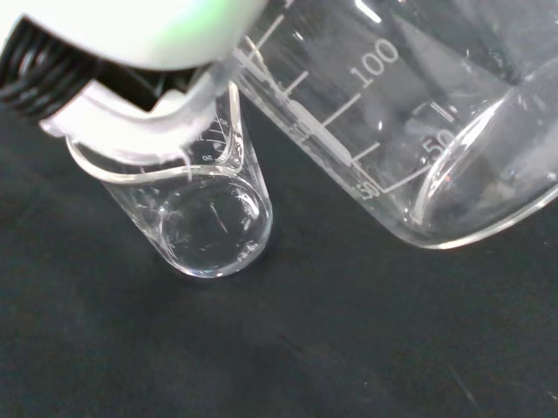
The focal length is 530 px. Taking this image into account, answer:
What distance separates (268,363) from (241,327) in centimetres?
2.1

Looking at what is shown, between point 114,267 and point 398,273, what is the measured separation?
0.14 metres

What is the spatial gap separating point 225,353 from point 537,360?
13.7 cm

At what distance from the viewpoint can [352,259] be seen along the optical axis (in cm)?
26.5

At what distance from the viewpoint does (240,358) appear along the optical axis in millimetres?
247

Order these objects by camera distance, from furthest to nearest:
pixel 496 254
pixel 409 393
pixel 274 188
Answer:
pixel 274 188, pixel 496 254, pixel 409 393

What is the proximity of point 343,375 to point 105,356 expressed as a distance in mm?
112

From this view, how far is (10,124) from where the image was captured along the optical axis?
0.34 meters

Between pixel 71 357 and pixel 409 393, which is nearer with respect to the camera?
pixel 409 393

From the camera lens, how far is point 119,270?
0.28 m

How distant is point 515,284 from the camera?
0.815 ft

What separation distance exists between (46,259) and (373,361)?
17.8 cm

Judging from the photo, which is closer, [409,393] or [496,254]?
[409,393]

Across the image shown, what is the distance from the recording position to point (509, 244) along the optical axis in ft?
0.85

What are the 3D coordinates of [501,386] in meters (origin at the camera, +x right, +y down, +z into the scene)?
(0.093, 0.075, 0.227)

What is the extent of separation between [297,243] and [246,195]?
3.8 centimetres

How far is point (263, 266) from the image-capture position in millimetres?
269

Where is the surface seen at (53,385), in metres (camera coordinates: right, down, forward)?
(-0.107, 0.083, 0.252)

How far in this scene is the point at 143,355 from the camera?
0.25m

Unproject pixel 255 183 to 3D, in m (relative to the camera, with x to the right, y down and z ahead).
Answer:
(-0.014, -0.014, 0.285)

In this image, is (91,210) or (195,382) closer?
(195,382)

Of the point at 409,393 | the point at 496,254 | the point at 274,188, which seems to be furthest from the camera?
the point at 274,188

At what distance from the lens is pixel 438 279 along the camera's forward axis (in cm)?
25.4
